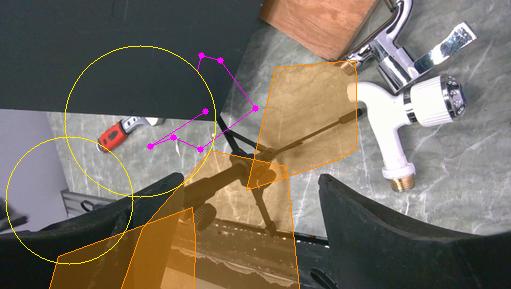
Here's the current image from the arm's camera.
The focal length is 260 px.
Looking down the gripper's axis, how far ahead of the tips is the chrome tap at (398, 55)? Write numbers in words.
eleven centimetres
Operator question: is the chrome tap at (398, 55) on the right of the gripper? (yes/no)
yes
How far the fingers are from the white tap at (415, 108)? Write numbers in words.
fifteen centimetres
